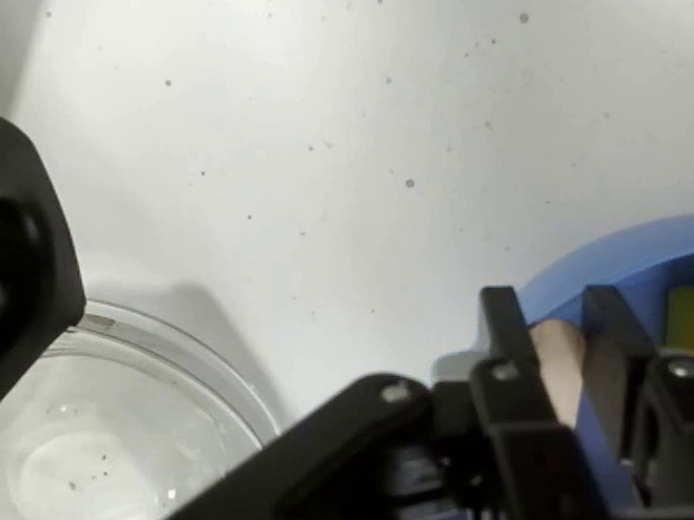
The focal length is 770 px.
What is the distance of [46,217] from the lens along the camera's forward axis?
0.212m

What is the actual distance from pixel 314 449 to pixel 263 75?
0.482 feet

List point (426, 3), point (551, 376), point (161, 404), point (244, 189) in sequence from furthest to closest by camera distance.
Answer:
point (161, 404) > point (244, 189) > point (426, 3) > point (551, 376)

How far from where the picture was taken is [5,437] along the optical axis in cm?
27.1

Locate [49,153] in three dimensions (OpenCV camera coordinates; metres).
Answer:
(-0.089, -0.032, 0.242)

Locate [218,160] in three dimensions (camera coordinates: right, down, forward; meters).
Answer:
(-0.039, -0.030, 0.239)

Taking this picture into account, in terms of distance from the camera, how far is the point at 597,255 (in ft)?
0.733

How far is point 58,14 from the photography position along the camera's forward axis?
22.7 cm

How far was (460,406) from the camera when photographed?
0.125 m

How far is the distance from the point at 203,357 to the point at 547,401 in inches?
6.52

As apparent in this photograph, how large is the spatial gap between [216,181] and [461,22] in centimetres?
8.8

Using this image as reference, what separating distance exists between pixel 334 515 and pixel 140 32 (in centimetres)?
17.0

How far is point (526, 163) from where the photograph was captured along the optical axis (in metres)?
0.232

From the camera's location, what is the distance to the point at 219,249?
25.0 centimetres

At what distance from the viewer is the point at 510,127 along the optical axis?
228 millimetres

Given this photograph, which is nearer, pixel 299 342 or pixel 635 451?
pixel 635 451

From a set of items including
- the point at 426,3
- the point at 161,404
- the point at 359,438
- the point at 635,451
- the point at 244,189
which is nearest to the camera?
the point at 359,438

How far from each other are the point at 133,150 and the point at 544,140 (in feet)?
0.408

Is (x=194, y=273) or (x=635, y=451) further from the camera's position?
(x=194, y=273)

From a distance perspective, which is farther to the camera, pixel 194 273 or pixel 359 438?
pixel 194 273

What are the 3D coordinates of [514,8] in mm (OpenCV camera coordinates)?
(48, -72, 216)

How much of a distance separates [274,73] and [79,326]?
0.335ft

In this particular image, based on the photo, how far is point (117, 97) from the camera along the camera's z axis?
0.769ft
